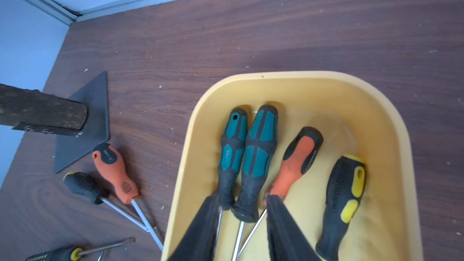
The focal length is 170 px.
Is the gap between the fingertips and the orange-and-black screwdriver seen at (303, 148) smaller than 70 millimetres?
No
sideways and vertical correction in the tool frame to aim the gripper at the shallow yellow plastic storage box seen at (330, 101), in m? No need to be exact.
0.08 metres to the right, 0.02 metres up
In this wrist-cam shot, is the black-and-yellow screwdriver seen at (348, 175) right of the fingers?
Yes
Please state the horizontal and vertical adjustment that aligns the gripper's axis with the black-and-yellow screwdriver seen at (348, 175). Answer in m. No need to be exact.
0.09 metres to the right, 0.02 metres down
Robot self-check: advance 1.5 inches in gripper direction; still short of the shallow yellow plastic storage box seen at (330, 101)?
Yes
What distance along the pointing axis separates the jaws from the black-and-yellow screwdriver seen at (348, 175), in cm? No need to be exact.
4 centimetres
